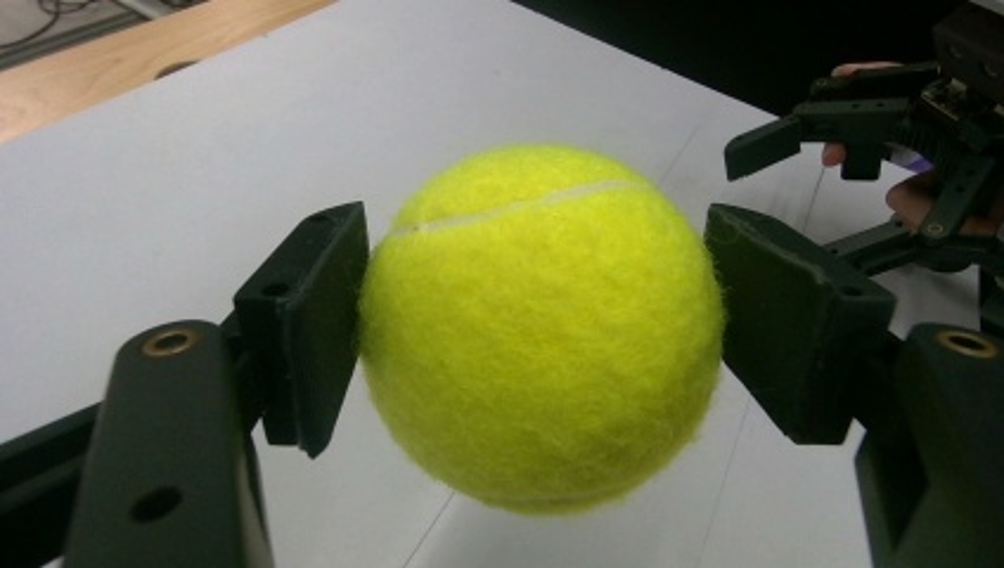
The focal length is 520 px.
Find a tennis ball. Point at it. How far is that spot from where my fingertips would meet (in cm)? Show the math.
Where the fingertips would meet: pixel (524, 261), depth ≈ 10.8 cm
Tennis ball: pixel (541, 318), depth ≈ 7.5 cm
Ahead = object depth − fingertip depth = 7.5 − 10.8 = -3.3 cm
Right of the fingertips ≈ 0.1 cm
Down from the fingertips ≈ 1.0 cm
Total distance = √(ahead² + right² + down²) = √((-3.3)² + 0.1² + 1.0²) = 3.4 cm
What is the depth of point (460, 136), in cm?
33.7
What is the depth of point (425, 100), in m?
0.36
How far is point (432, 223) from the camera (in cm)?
8.3
